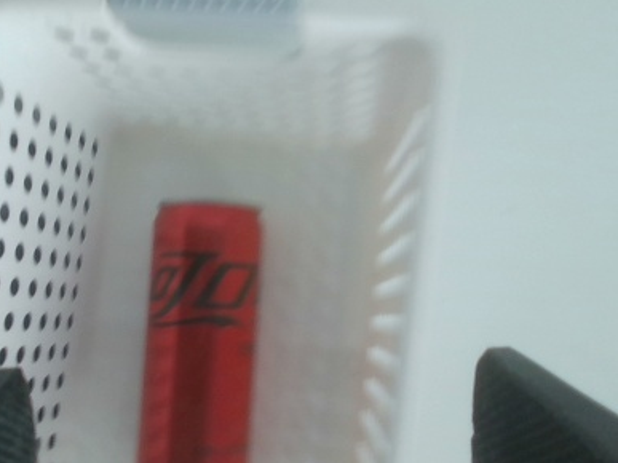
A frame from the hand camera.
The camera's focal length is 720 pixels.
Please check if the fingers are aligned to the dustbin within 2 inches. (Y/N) N.
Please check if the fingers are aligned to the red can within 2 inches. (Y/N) N.
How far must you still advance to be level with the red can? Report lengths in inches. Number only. 6.9
